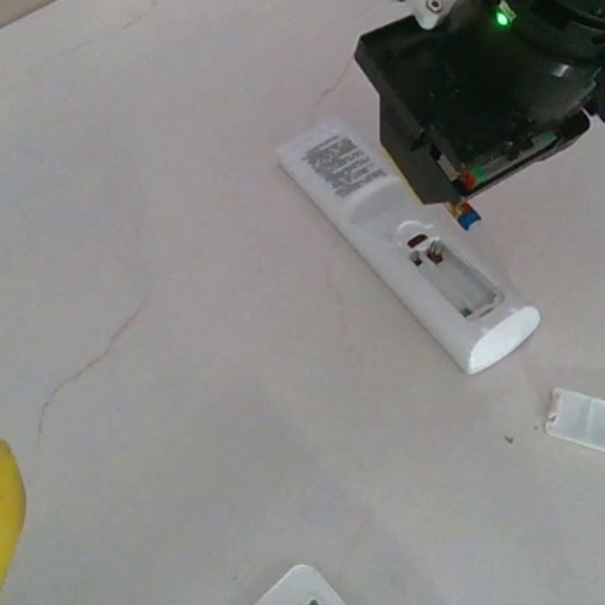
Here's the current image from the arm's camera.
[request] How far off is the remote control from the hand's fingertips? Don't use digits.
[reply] twenty-eight centimetres
